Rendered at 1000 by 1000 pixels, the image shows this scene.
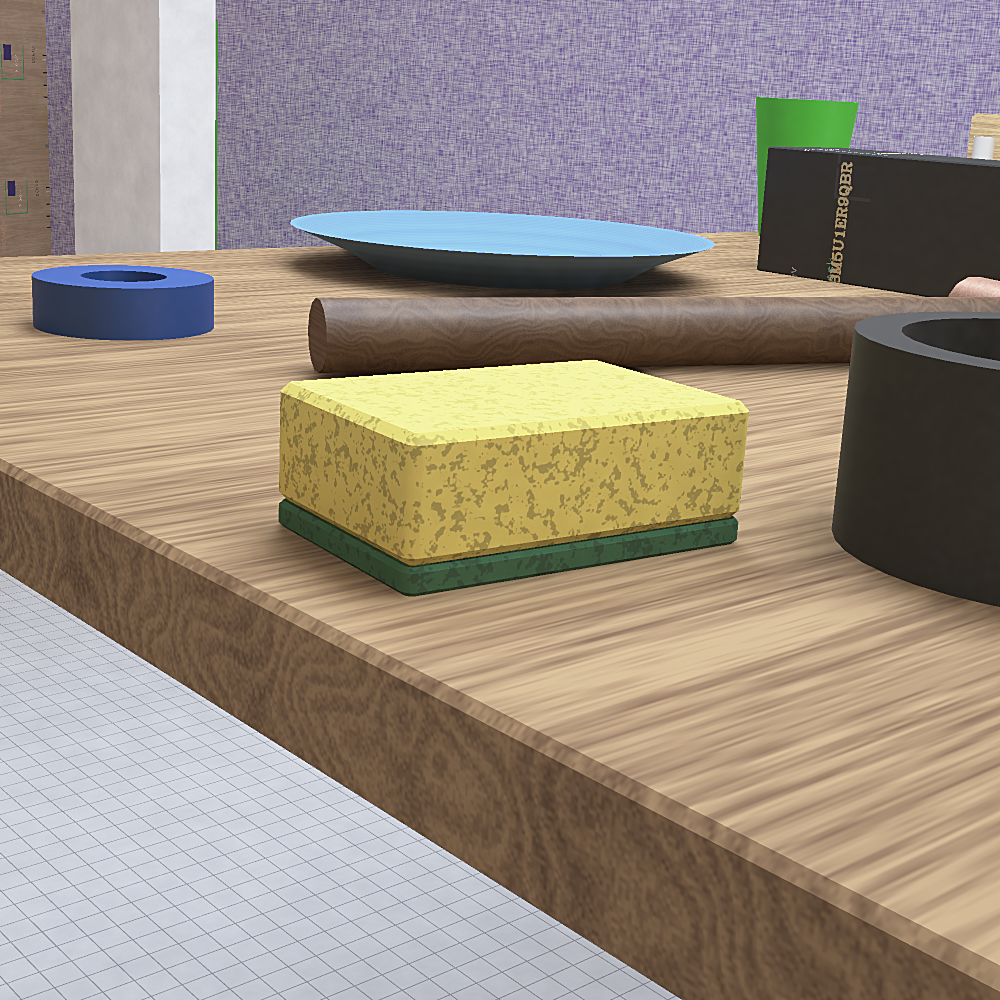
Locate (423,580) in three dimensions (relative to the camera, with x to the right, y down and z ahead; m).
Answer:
(-0.015, 0.016, 0.301)

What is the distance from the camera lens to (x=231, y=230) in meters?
4.03

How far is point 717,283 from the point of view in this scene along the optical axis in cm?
82.0

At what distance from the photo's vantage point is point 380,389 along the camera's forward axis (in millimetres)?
333

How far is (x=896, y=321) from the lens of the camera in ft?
1.20

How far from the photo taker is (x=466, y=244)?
88.4 cm

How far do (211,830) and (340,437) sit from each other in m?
1.57

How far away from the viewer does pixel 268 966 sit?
5.036 ft

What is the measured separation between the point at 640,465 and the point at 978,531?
0.07m

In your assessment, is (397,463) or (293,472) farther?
(293,472)

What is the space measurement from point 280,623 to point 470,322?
24.4 cm

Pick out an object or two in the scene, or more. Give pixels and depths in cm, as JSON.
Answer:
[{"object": "plate", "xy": [501, 240], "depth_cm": 89.3}, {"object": "sponge", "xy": [507, 471], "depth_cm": 30.6}]

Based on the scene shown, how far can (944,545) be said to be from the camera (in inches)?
12.57

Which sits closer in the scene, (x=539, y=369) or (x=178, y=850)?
(x=539, y=369)

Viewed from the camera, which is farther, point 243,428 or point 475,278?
point 475,278

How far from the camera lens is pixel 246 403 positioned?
18.40 inches

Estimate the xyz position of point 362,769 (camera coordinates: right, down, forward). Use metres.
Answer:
(-0.025, 0.049, 0.279)

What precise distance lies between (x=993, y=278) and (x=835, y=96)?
2.67 meters
